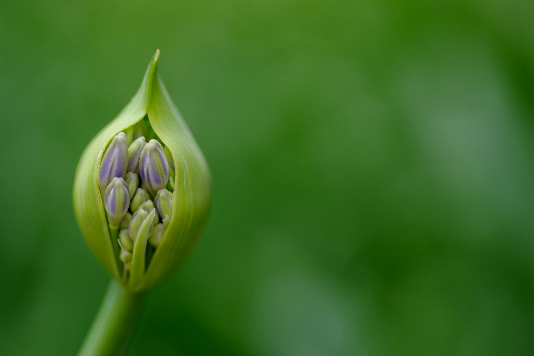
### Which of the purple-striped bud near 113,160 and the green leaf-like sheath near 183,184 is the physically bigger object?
The green leaf-like sheath.

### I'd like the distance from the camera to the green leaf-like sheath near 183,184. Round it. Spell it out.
Four inches.

